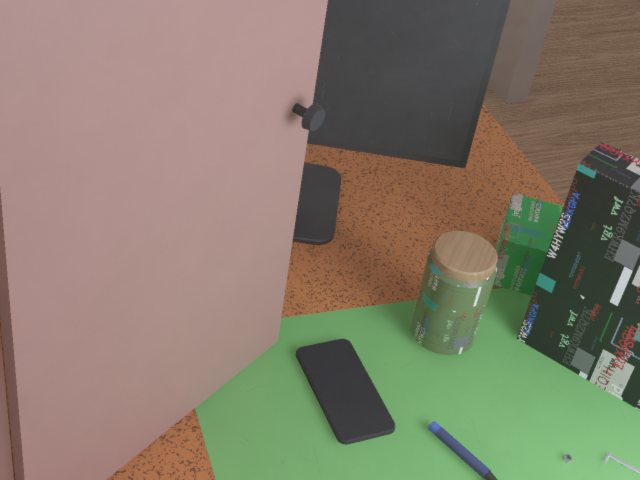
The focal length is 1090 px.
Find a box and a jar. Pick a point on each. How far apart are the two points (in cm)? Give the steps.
Box: at (524, 242), depth ≈ 140.3 cm
Jar: at (453, 292), depth ≈ 127.0 cm
Difference across the image ≈ 12.2 cm
Depth difference = 140.3 - 127.0 = 13.3 cm
Distance = √(difference across the image² + depth difference²) = √(12.2² + 13.3²) = 18.0 cm
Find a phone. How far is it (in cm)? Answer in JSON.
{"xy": [345, 391], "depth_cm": 127.0}
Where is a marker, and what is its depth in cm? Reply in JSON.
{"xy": [461, 451], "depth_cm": 122.1}
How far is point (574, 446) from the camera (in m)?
1.262
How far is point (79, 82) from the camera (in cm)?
79.7
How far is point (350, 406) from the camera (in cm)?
125.4
